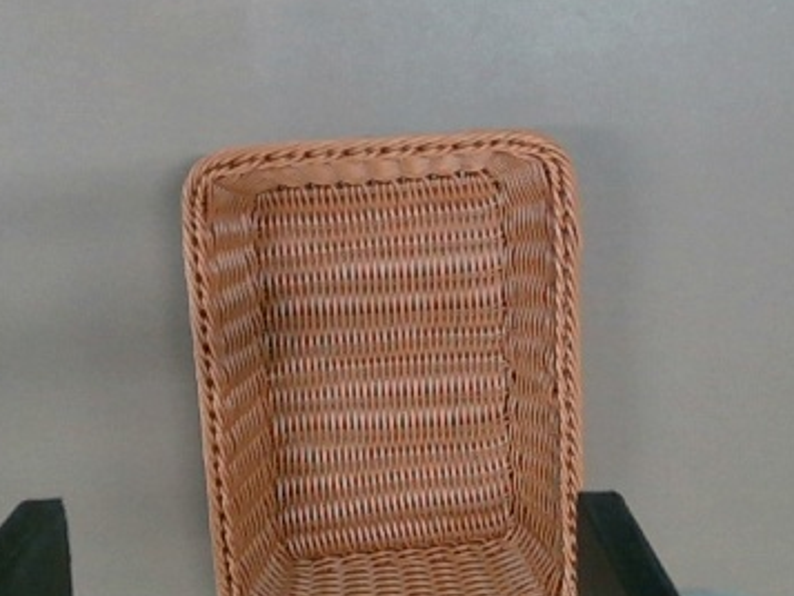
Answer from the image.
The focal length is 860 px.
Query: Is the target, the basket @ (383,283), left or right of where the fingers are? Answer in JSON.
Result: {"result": "right"}
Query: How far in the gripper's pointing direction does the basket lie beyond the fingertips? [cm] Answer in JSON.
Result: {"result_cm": 42.7}
